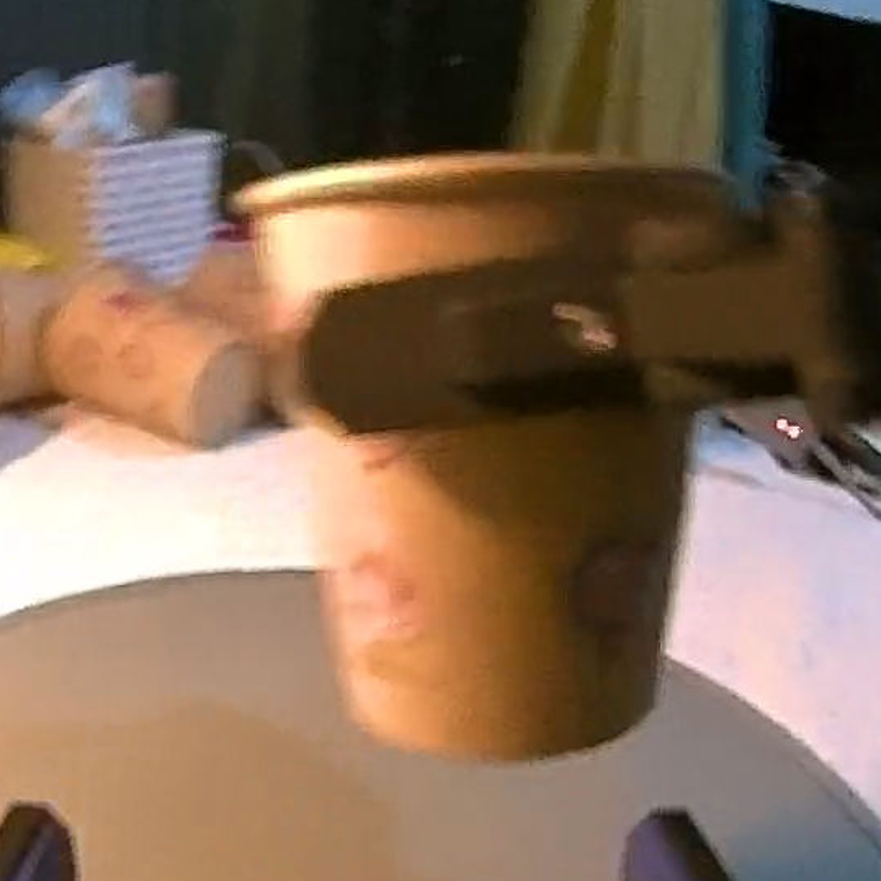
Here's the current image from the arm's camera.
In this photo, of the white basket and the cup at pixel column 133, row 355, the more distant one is the white basket.
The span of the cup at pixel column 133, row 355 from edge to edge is 6 centimeters.
